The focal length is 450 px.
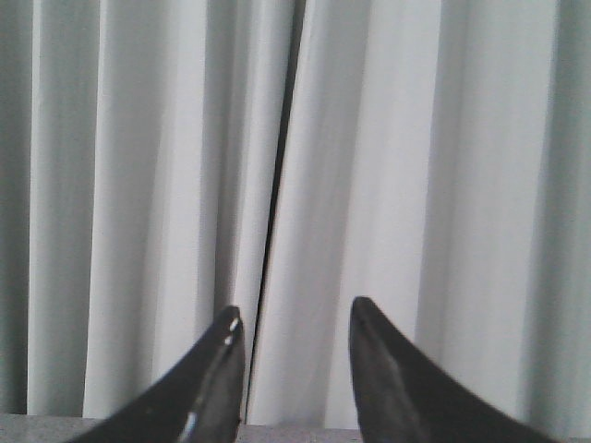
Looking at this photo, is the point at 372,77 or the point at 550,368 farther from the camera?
the point at 550,368

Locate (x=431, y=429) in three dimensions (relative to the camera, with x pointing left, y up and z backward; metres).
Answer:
(-0.019, -0.029, -0.061)

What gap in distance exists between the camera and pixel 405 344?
8.9 centimetres

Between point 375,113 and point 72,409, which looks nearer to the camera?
point 375,113

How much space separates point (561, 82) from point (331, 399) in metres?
0.577

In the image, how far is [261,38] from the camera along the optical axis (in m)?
0.628

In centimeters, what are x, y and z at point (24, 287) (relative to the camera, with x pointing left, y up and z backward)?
(41.3, -11.8, -70.6)

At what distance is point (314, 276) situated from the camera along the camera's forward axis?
2.237 ft

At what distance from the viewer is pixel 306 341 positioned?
2.265ft

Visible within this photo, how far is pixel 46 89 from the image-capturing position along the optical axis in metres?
0.637

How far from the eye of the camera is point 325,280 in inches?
27.31

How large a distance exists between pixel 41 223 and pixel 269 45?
415 mm

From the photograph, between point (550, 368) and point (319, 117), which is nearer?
point (319, 117)

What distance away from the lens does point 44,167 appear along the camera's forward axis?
65.8cm

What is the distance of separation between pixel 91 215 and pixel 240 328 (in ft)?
2.161

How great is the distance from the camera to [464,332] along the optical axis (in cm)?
70.2

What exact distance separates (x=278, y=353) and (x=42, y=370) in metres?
0.355

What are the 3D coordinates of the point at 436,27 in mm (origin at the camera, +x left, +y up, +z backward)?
(-194, 248, -618)

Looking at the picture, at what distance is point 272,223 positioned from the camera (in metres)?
0.672

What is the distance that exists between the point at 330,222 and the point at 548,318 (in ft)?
1.178

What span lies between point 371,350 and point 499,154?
65.0 cm
